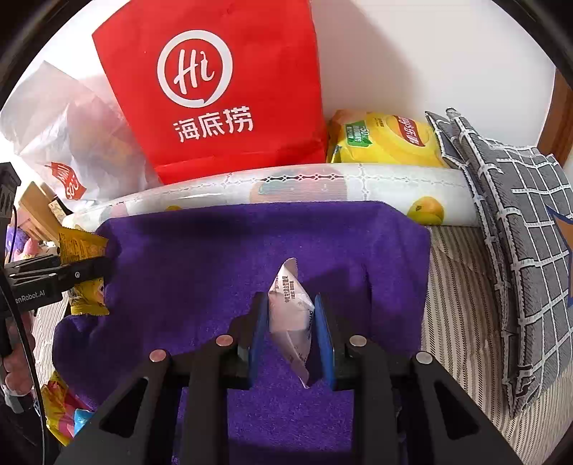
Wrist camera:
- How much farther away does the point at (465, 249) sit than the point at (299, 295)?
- 57 mm
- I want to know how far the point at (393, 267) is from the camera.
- 143 mm
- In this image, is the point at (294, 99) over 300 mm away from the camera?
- No
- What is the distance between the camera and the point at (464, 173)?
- 166 mm
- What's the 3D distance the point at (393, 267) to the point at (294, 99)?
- 158 mm
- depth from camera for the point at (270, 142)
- 200 mm
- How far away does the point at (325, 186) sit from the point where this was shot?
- 179 mm
